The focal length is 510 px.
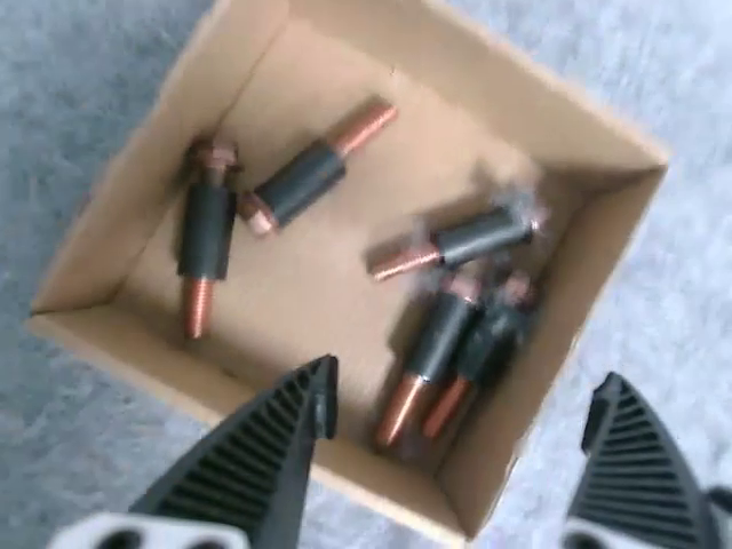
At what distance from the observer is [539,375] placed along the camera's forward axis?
17.9cm

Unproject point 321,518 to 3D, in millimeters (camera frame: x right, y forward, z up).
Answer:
(-23, 210, -99)

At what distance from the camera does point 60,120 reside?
0.207m

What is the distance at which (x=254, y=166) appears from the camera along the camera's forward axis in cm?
21.2

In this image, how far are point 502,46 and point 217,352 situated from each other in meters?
0.153

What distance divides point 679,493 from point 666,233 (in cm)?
18.1

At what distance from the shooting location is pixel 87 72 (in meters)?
0.209

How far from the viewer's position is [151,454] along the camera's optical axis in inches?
8.05

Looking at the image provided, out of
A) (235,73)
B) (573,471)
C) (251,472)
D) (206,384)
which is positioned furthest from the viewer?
(573,471)

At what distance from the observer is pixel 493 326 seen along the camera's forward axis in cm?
20.0

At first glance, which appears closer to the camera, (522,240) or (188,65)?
(188,65)

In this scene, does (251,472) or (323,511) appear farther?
(323,511)

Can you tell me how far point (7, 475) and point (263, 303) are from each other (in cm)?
11.7

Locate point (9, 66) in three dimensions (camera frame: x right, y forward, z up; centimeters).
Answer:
(-14.8, 20.5, 8.3)

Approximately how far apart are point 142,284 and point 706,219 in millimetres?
246

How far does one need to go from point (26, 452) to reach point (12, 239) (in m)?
0.083

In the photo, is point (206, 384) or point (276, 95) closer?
point (206, 384)

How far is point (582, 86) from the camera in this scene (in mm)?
232

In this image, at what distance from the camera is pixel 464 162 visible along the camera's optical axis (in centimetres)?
22.3

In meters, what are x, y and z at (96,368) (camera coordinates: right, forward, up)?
(-0.111, 0.204, -0.037)

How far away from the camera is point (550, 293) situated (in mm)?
204

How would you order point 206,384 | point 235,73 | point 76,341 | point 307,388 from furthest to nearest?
point 235,73, point 206,384, point 76,341, point 307,388

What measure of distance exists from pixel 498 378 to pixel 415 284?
0.166ft
